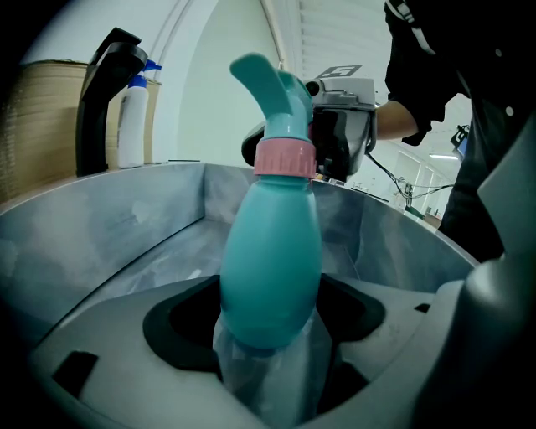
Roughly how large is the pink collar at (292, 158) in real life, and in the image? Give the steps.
Physical span ≈ 3.2 cm
Opposite edges: (255, 155), (315, 160)
Apparent span = √((315 - 255)² + (160 - 155)²) = 60 px
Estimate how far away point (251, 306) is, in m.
0.061
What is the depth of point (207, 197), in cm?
28.1
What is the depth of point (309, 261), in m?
0.063
